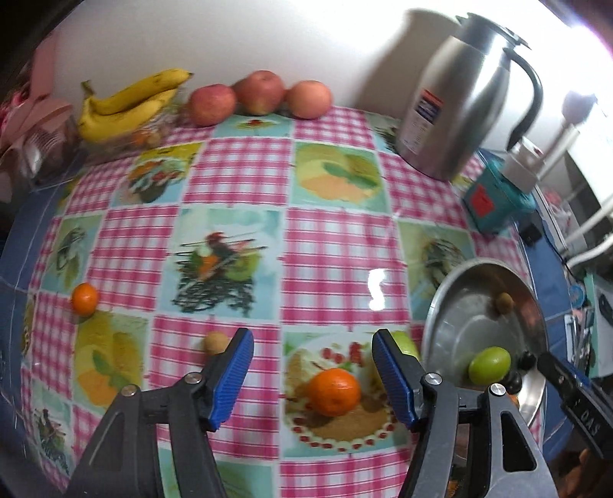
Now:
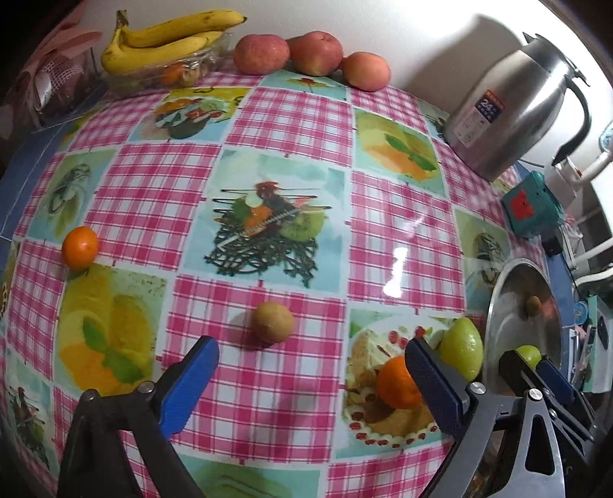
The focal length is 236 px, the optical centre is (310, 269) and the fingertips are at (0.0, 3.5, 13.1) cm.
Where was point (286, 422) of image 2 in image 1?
[237, 424]
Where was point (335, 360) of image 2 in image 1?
[273, 375]
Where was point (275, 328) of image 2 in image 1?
[217, 351]
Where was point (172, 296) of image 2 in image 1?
[153, 331]
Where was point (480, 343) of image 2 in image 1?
[416, 353]
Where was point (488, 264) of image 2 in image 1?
[440, 270]
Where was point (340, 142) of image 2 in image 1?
[277, 182]
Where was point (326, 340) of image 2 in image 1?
[264, 358]
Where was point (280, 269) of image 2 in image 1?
[225, 304]
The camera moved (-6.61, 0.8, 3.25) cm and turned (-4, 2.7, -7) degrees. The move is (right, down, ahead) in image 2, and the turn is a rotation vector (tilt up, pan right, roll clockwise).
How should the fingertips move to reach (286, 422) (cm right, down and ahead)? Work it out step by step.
Same point in image 1: (237, 424)
Lens distortion: too large to triangulate
Depth by eye ≈ 13.2 cm
Right of the camera ≈ -1.6 cm
Down from the camera ≈ 10.1 cm
Offset = (right, down, depth) − fingertips = (-1.6, 10.1, 13.2) − (0.0, 3.5, 13.1) = (-1.6, 6.6, 0.1) cm
Would closing now pinch that exact spot? no
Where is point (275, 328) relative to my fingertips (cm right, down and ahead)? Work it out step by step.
Same point in image 1: (217, 351)
Lens distortion: too large to triangulate
Depth by eye ≈ 13.1 cm
Right of the camera = (x − centre x) × depth / focal length = (275 − 310) × 13.1 / 236 = -1.9 cm
Down from the camera = (y − centre y) × depth / focal length = (328 − 269) × 13.1 / 236 = 3.3 cm
Offset = (right, down, depth) − fingertips = (-1.9, 3.3, 13.1) − (0.0, 3.5, 13.1) = (-1.9, -0.2, 0.0) cm
Would closing now pinch that exact spot? yes
